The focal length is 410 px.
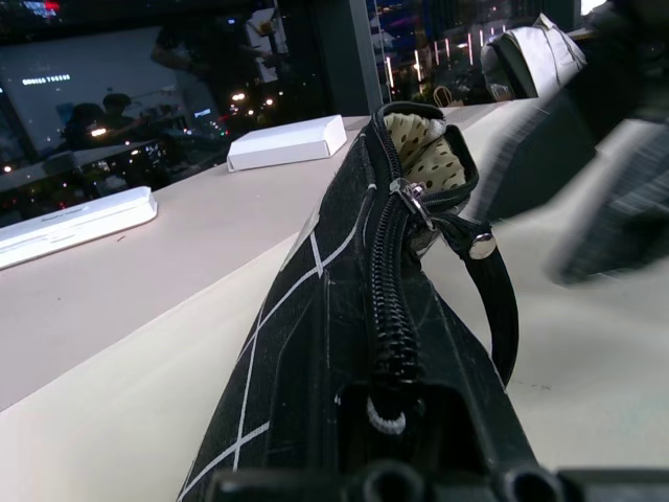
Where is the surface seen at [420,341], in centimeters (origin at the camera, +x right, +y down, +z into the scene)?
(1.4, 1.4, 6.4)

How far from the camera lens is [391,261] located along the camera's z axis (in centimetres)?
7.6

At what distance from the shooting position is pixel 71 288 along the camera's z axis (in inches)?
13.97

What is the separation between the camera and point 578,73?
0.14 metres

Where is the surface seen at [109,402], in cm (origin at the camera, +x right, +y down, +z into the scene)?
(-11.0, 7.4, 19.9)

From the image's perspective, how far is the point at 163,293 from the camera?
0.30 meters

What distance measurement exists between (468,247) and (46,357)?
10.62 inches

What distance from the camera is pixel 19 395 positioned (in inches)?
8.71

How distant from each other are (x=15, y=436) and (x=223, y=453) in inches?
5.58

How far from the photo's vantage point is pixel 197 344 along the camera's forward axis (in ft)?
0.75

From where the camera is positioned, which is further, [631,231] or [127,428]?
[127,428]

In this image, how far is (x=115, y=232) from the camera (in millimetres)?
487

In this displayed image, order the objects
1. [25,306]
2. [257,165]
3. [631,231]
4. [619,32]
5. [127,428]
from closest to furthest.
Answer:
[631,231] → [619,32] → [127,428] → [25,306] → [257,165]

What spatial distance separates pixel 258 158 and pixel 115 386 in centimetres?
45.4

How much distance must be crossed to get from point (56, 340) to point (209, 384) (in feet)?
0.48

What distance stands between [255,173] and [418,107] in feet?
1.62

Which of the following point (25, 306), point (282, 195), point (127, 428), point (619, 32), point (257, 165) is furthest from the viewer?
point (257, 165)

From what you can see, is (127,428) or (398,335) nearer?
(398,335)

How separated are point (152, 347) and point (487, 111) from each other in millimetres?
642

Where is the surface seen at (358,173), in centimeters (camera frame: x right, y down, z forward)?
(0.7, -2.3, 12.0)

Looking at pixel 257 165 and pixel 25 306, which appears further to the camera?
pixel 257 165

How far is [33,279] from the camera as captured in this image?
40.1 centimetres

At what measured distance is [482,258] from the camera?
0.347ft
